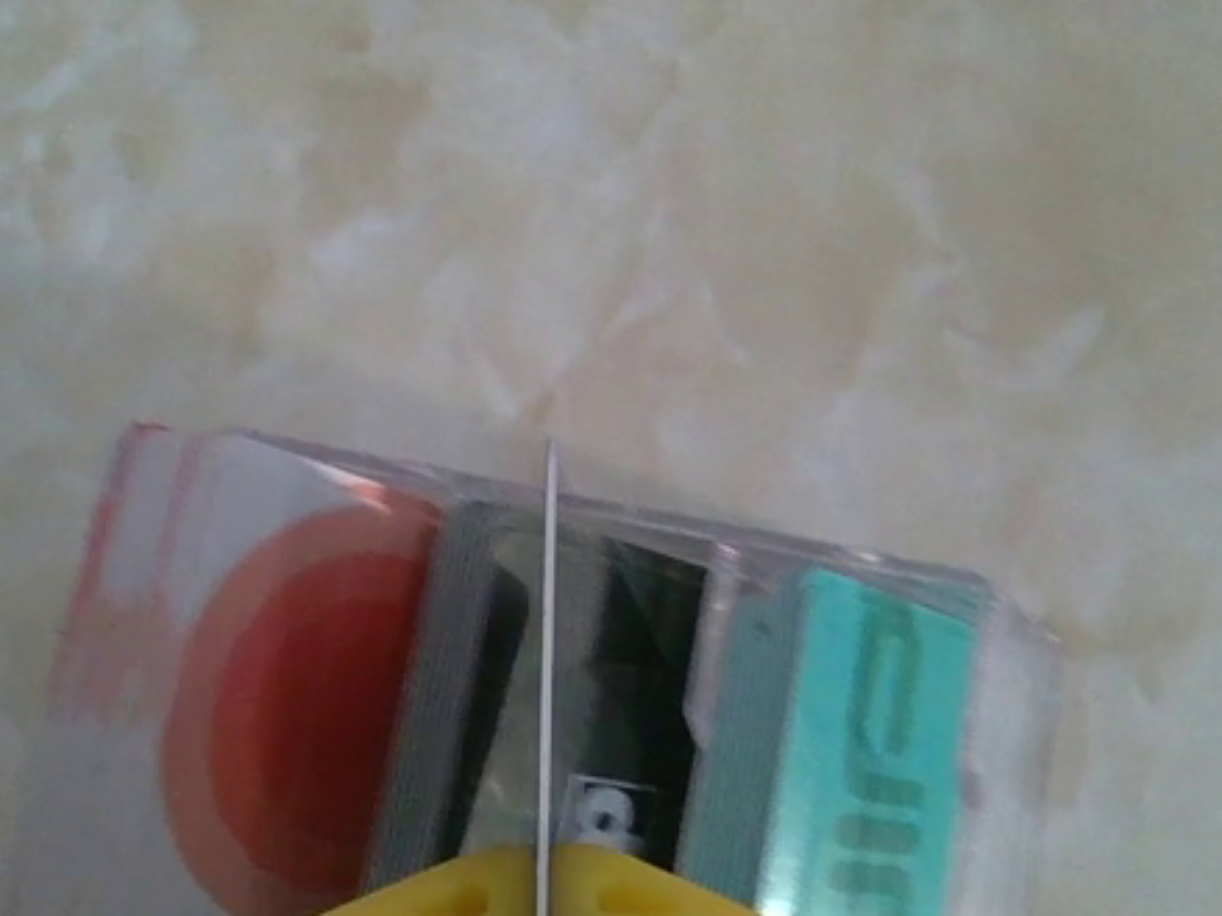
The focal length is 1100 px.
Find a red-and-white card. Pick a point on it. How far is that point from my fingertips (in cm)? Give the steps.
Where the fingertips would meet: pixel (542, 907), depth ~ 9.4 cm
Red-and-white card: pixel (260, 694), depth ~ 12.2 cm
Ahead = object depth - fingertip depth = 12.2 - 9.4 = 2.8 cm
Right of the fingertips ~ -3.1 cm
Down from the fingertips ~ -1.4 cm
Straight-line distance = sqrt(ahead**2 + right**2 + down**2) = sqrt(2.8**2 + (-3.1)**2 + (-1.4)**2) = 4.4 cm
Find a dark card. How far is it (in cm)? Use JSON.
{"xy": [630, 652], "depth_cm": 13.9}
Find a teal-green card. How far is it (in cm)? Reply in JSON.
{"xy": [858, 750], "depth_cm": 13.5}
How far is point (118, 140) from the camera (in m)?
0.230
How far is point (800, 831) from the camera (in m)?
0.130
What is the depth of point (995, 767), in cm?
16.9
